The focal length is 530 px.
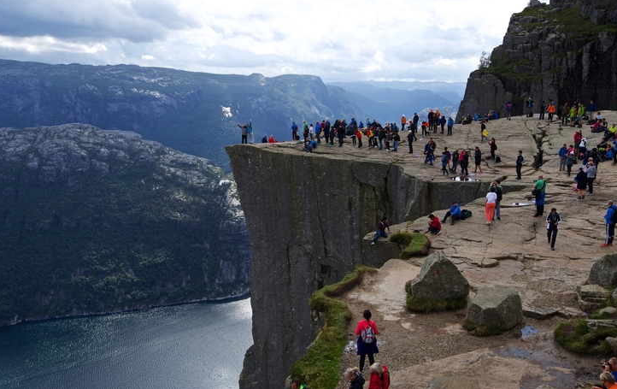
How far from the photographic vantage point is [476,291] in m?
19.9

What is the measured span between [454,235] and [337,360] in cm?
1303

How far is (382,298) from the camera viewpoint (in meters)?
20.0

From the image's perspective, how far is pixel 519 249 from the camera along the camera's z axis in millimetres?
24971

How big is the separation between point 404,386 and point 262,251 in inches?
1353

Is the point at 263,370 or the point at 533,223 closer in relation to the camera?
the point at 533,223

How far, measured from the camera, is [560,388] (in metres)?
13.2

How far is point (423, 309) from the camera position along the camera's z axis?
18.7m

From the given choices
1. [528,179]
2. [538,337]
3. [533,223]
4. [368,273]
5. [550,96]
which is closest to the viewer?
[538,337]

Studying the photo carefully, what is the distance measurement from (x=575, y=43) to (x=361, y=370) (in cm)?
6482

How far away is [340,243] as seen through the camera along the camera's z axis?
42132mm

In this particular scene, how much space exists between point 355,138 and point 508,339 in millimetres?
33522

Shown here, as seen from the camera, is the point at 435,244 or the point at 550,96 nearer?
the point at 435,244

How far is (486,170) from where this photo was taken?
38.8 m

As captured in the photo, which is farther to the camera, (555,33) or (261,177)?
(555,33)

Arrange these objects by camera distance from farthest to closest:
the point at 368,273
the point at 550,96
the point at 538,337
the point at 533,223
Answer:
the point at 550,96 → the point at 533,223 → the point at 368,273 → the point at 538,337

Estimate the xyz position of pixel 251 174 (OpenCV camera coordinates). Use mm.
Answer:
(-5021, -1737, 46959)

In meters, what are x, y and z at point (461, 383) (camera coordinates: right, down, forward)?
(3.56, 4.38, 12.35)

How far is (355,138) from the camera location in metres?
49.6

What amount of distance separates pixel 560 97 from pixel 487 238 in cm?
4723

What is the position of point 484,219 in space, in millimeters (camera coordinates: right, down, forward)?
(9693, 1361, 29220)

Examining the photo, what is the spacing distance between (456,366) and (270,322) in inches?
1370

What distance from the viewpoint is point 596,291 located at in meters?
17.9
